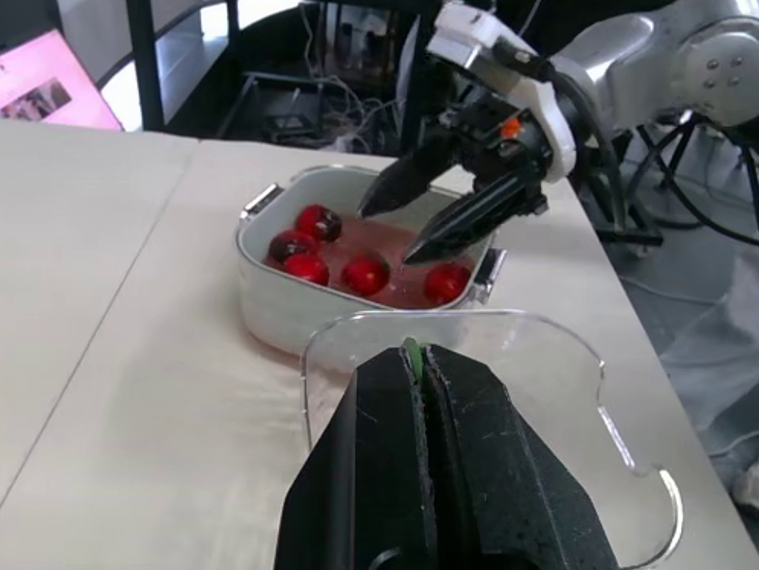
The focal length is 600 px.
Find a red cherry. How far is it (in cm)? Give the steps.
Pixel: (316, 221)
Endpoints: (301, 213), (340, 233)
Size in pixels = sqrt((340 - 301)^2 + (233 - 213)^2) = 44 px
Actual size ≈ 3.1 cm
Depth = focal length * actual size / size in pixels = 600 * 3.1 / 44 = 42.3 cm
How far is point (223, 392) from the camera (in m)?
0.359
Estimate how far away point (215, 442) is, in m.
0.331
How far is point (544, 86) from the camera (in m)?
0.298
